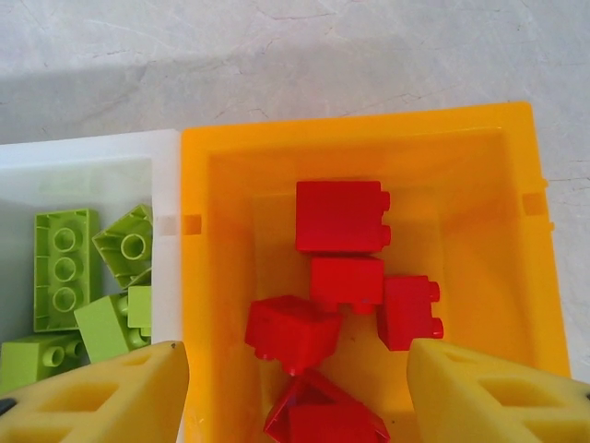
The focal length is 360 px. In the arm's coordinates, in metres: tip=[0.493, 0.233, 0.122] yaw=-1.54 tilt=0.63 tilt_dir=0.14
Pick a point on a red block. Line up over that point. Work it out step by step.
Red block: at (338, 212)
Where the gripper would land: (306, 331)
Error right in the image ≈ 0.015 m
Error up in the image ≈ 0.051 m
Image right, in the arm's axes = (cos(yaw), sin(yaw)) = (cos(-1.54), sin(-1.54)) = (0.031, -1.000)
Image up, in the arm's axes = (-sin(yaw), cos(yaw)) = (1.000, 0.031)
Move = error right × image right + error up × image up = 0.015 × (0.031, -1.000) + 0.051 × (1.000, 0.031) = (0.051, -0.013) m
Goal = tip + move = (0.493, 0.233) + (0.051, -0.013) = (0.544, 0.220) m
Length of the move = √(0.051² + (-0.013)²) = 0.053 m
Already lined up (within 0.02 m)? 0.053 ≥ 0.02, so no
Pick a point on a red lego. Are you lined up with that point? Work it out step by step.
Red lego: at (404, 314)
Where the gripper would land: (306, 331)
Error right in the image ≈ 0.042 m
Error up in the image ≈ 0.006 m
Image right, in the arm's axes = (cos(yaw), sin(yaw)) = (cos(-1.54), sin(-1.54)) = (0.031, -1.000)
Image up, in the arm's axes = (-sin(yaw), cos(yaw)) = (1.000, 0.031)
Move = error right × image right + error up × image up = 0.042 × (0.031, -1.000) + 0.006 × (1.000, 0.031) = (0.007, -0.042) m
Goal = tip + move = (0.493, 0.233) + (0.007, -0.042) = (0.500, 0.191) m
Length of the move = √(0.007² + (-0.042)²) = 0.043 m
Lined up (within 0.02 m)? 0.043 ≥ 0.02, so no
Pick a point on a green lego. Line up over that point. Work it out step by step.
Green lego: at (68, 272)
Where the gripper would land: (306, 331)
Error right in the image ≈ -0.130 m
Error up in the image ≈ 0.025 m
Image right, in the arm's axes = (cos(yaw), sin(yaw)) = (cos(-1.54), sin(-1.54)) = (0.031, -1.000)
Image up, in the arm's axes = (-sin(yaw), cos(yaw)) = (1.000, 0.031)
Move = error right × image right + error up × image up = -0.130 × (0.031, -1.000) + 0.025 × (1.000, 0.031) = (0.021, 0.131) m
Goal = tip + move = (0.493, 0.233) + (0.021, 0.131) = (0.514, 0.364) m
Length of the move = √(0.021² + 0.131²) = 0.133 m
Already lined up (within 0.02 m)? 0.133 ≥ 0.02, so no
